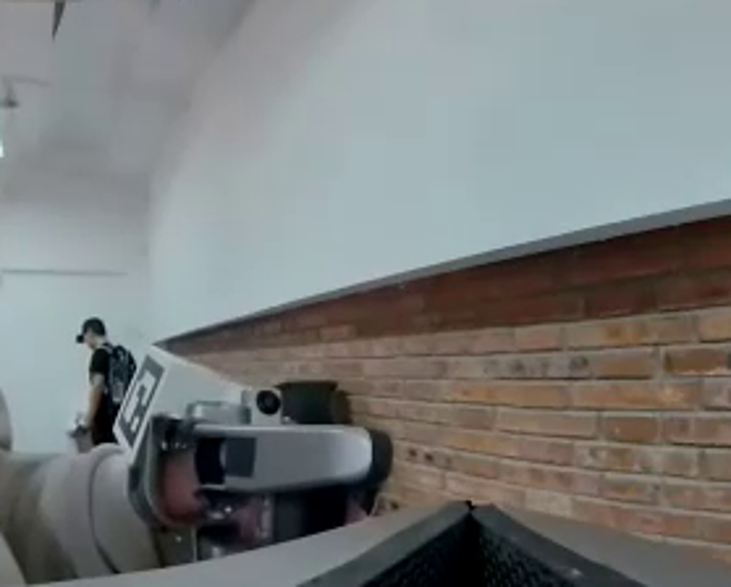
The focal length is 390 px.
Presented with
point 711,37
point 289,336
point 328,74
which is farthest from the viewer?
point 289,336

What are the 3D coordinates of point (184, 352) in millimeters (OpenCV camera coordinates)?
(-1505, 468, 3269)

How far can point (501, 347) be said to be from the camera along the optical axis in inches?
31.80

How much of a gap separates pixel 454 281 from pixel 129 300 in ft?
11.683

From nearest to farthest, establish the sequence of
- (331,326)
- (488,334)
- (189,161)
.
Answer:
(488,334) < (331,326) < (189,161)

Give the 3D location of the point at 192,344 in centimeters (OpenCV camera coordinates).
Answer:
(-132.6, 37.5, 302.7)

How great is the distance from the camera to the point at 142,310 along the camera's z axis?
358.6cm

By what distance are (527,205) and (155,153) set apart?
3.690 meters

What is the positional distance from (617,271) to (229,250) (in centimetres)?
158.9

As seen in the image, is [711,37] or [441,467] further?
[441,467]

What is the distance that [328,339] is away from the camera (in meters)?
1.382

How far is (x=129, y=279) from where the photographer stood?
3570 millimetres

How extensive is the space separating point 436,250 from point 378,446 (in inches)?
25.19

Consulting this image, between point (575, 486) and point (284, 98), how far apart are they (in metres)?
1.511

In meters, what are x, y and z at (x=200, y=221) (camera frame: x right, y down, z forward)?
(-0.920, -0.395, 2.207)

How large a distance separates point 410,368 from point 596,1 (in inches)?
36.13

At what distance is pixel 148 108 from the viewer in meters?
2.863

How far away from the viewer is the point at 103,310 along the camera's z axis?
11.537ft

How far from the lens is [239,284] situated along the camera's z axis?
1674 mm

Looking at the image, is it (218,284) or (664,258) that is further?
(218,284)

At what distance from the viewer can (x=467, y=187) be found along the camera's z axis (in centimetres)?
71.3

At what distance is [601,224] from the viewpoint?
504mm

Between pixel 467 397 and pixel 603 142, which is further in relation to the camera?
pixel 467 397
